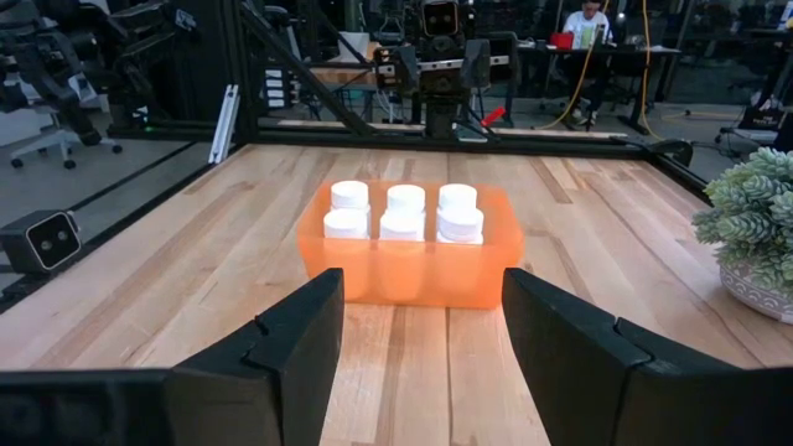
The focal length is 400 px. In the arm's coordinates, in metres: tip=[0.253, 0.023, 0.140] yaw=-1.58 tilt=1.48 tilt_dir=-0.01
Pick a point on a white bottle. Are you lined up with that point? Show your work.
White bottle: pixel (348, 191)
Where the gripper would land if lowered straight down: below the image
Offset right in the image ≈ -0.050 m
Offset up in the image ≈ 0.233 m
Image right, in the arm's axes = (cos(yaw), sin(yaw)) = (cos(-1.58), sin(-1.58)) = (-0.009, -1.000)
Image up, in the arm's axes = (-sin(yaw), cos(yaw)) = (1.000, -0.009)
Move = offset right × image right + offset up × image up = -0.050 × (-0.009, -1.000) + 0.233 × (1.000, -0.009) = (0.233, 0.048) m
New position = tip + move = (0.253, 0.023) + (0.233, 0.048) = (0.486, 0.071) m
Length of the move = √(0.233² + 0.048²) = 0.238 m
Lined up (within 0.02 m)? 0.238 ≥ 0.02, so no
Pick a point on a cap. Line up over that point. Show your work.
Cap: pixel (459, 193)
Where the gripper would land if lowered straight down: below the image
Offset right in the image ≈ 0.046 m
Offset up in the image ≈ 0.239 m
Image right, in the arm's axes = (cos(yaw), sin(yaw)) = (cos(-1.58), sin(-1.58)) = (-0.009, -1.000)
Image up, in the arm's axes = (-sin(yaw), cos(yaw)) = (1.000, -0.009)
Move = offset right × image right + offset up × image up = 0.046 × (-0.009, -1.000) + 0.239 × (1.000, -0.009) = (0.239, -0.048) m
New position = tip + move = (0.253, 0.023) + (0.239, -0.048) = (0.492, -0.025) m
Length of the move = √(0.239² + (-0.048)²) = 0.244 m
Lined up before the move (within 0.02 m)? 0.244 ≥ 0.02, so no
